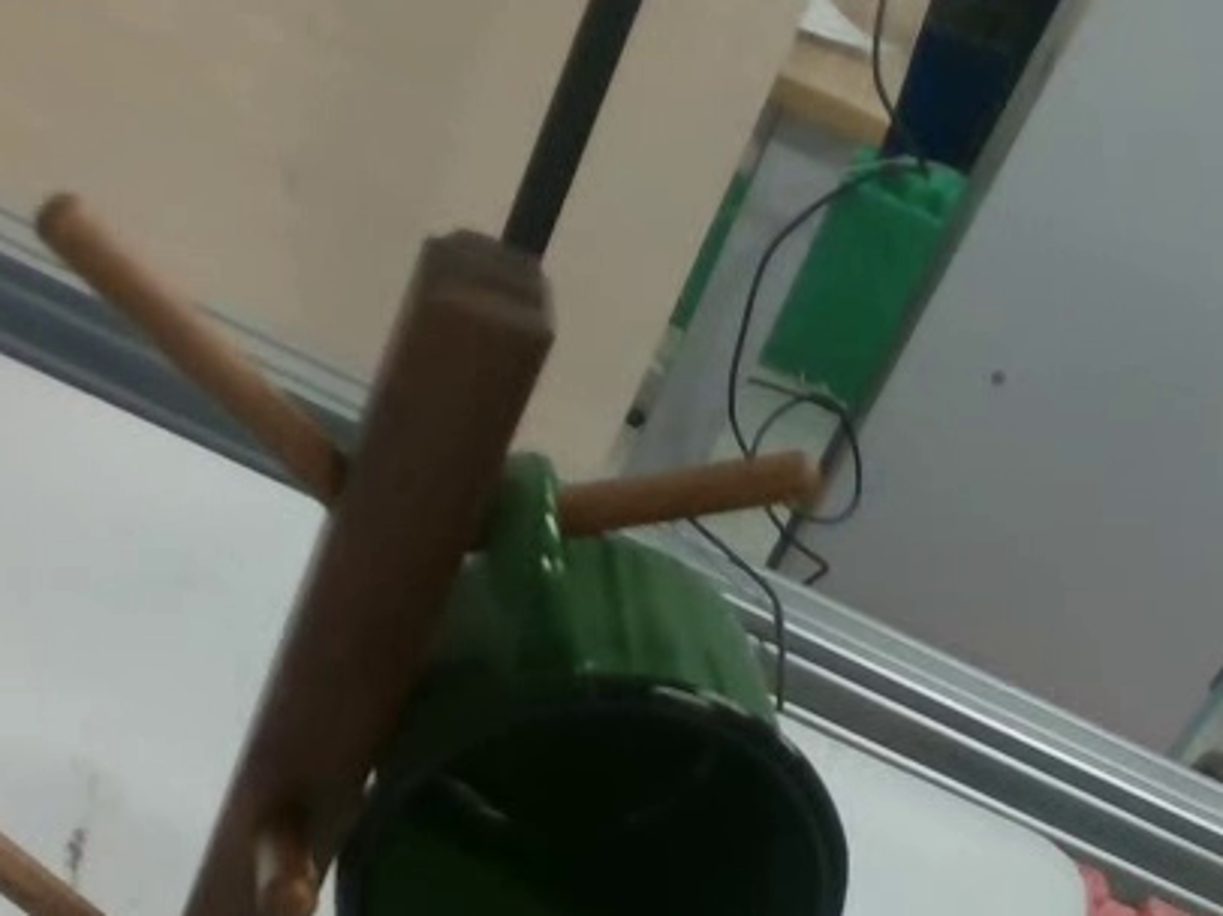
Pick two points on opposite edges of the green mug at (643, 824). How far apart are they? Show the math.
Physical size ≈ 8.4 cm
Endpoints: (404, 721), (841, 909)
Apparent size = √((841 - 404)² + (909 - 721)²) = 476 px
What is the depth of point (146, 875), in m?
0.61
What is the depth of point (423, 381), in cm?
28.7
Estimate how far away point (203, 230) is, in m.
1.07
